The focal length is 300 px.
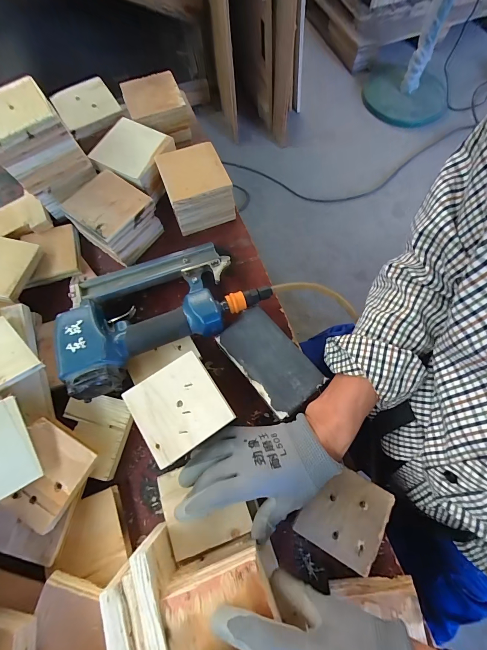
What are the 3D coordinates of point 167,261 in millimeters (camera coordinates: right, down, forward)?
(-110, -94, 435)

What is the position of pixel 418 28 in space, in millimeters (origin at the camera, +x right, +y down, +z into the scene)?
(877, -1488, 1452)

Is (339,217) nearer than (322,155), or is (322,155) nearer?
(339,217)

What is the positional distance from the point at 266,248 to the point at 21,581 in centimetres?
114.3

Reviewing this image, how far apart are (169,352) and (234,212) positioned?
0.782 ft

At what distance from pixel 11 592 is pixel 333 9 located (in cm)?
213.5

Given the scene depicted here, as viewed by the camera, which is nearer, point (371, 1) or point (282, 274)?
point (282, 274)

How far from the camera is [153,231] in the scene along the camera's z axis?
45.6 cm

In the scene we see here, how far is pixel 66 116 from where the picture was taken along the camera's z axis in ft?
1.45

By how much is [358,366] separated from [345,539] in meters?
0.20

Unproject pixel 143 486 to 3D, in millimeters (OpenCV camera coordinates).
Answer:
(-122, 196, 375)

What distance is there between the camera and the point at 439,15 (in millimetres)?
1242

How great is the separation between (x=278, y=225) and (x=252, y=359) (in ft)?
3.28

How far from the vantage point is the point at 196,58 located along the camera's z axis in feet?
4.34

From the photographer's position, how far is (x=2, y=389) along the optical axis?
0.33 metres

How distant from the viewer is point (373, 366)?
32.1 cm

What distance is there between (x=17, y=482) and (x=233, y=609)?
237 millimetres

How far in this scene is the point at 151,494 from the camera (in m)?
0.37

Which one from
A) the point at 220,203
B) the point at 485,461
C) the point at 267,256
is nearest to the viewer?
the point at 485,461

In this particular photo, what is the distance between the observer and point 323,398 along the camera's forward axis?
354 mm

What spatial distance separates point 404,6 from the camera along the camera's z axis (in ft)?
4.90

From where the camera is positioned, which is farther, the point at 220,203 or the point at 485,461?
the point at 220,203

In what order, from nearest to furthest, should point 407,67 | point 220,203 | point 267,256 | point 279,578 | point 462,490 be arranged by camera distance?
1. point 462,490
2. point 279,578
3. point 220,203
4. point 267,256
5. point 407,67
